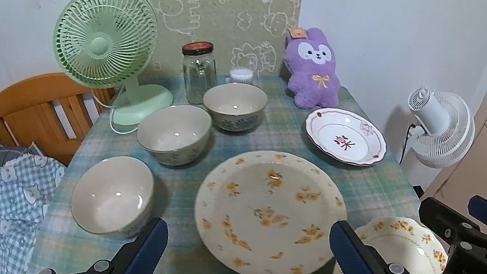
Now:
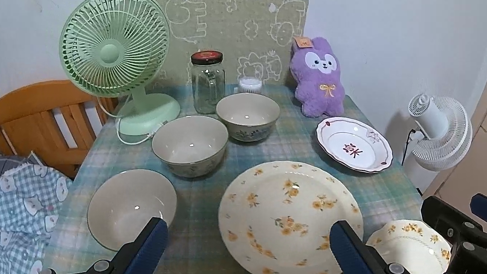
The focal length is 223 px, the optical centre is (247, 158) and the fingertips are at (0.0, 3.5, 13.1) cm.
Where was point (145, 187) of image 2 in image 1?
[126, 174]
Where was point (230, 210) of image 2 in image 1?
[208, 198]
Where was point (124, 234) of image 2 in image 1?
[107, 220]
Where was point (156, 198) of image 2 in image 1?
[136, 184]
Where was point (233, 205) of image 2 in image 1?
[211, 194]
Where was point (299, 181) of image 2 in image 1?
[282, 171]
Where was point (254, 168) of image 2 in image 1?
[236, 157]
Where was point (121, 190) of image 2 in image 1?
[103, 177]
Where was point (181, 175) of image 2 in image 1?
[165, 163]
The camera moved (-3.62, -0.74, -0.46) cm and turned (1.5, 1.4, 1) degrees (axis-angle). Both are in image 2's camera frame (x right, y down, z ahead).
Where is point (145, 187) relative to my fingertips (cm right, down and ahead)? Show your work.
In image 1: (126, 174)
Lens distortion: too large to triangulate
Depth by eye ≈ 28.6 cm
Right of the camera ≈ -14.1 cm
Down from the camera ≈ 4.0 cm
From the fingertips = (right, down, depth) − fingertips = (-14.1, 4.0, 28.6) − (0.0, 3.5, 13.1) = (-14.1, 0.5, 15.5) cm
Is that point where the fingertips would close? no
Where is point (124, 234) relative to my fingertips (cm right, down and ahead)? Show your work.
In image 1: (107, 220)
Lens distortion: too large to triangulate
Depth by eye ≈ 26.3 cm
Right of the camera ≈ -17.1 cm
Down from the camera ≈ 10.6 cm
From the fingertips = (right, down, depth) − fingertips = (-17.1, 10.6, 26.3) − (0.0, 3.5, 13.1) = (-17.1, 7.1, 13.2) cm
Is that point where the fingertips would close? no
